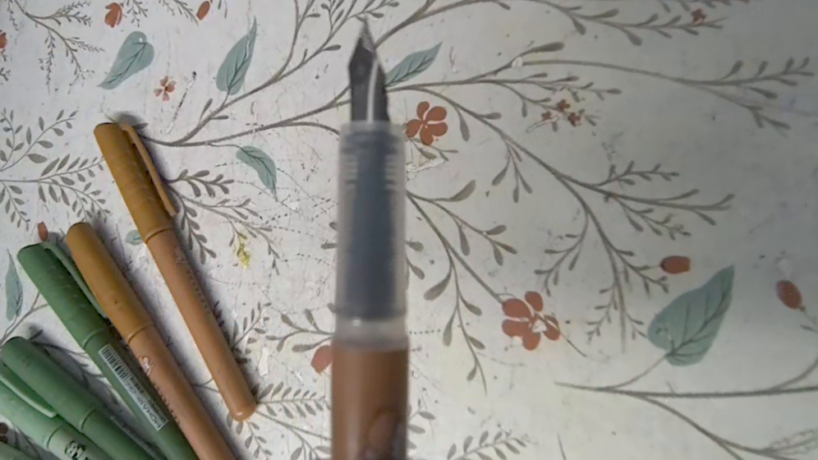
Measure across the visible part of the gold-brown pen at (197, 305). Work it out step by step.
Physical span ≈ 13.4 cm
Edge pixels: (111, 122), (249, 416)
Span in the image = √((249 − 111)² + (416 − 122)²) = 325 px
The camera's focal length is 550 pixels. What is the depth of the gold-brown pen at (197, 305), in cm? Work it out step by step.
Distance from the camera = focal length × physical span ÷ span in the image = 550 × 13.4 ÷ 325 = 22.7 cm
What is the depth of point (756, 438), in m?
0.17
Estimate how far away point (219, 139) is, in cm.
24.2
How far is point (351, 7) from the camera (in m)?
0.23
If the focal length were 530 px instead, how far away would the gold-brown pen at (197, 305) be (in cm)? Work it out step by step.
Distance from the camera = focal length × physical span ÷ span in the image = 530 × 13.4 ÷ 325 = 21.9 cm
